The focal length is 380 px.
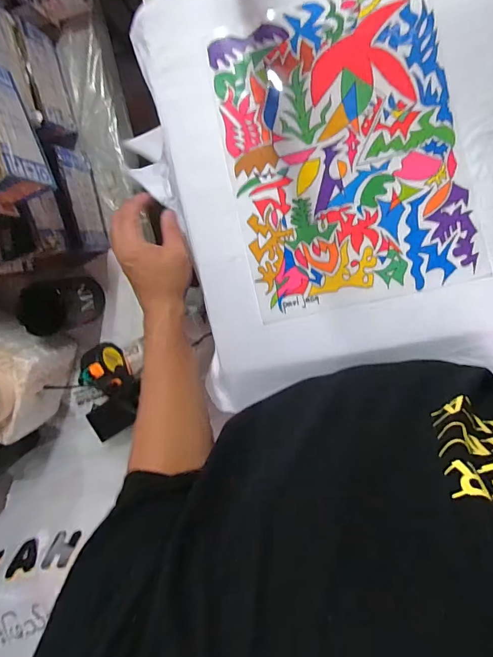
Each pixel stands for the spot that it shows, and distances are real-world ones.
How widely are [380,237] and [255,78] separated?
0.24 meters

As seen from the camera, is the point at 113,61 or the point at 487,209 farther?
the point at 113,61

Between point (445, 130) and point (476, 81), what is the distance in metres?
0.06

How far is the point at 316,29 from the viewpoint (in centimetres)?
38.3

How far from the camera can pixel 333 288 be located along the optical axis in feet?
1.48

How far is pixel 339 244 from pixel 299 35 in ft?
0.80

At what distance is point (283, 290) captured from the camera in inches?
18.33

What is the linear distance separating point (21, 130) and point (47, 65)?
0.22 m

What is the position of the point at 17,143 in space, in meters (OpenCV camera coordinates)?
(-0.247, -0.205, 0.416)

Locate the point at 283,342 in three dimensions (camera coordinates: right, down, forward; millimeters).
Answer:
(50, 14, 485)

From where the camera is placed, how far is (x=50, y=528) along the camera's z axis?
2.053ft

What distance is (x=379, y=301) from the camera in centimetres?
44.3

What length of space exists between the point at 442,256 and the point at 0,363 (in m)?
0.61

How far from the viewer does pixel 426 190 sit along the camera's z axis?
0.40 metres

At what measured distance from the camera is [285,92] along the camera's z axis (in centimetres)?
40.7

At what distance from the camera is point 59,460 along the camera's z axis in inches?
28.43

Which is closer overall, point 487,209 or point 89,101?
point 487,209

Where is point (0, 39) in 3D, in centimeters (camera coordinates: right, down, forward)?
(-32.0, -38.0, 48.1)

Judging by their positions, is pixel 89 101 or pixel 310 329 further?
pixel 89 101

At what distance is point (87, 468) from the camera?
0.67m

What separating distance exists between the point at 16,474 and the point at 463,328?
0.74 metres
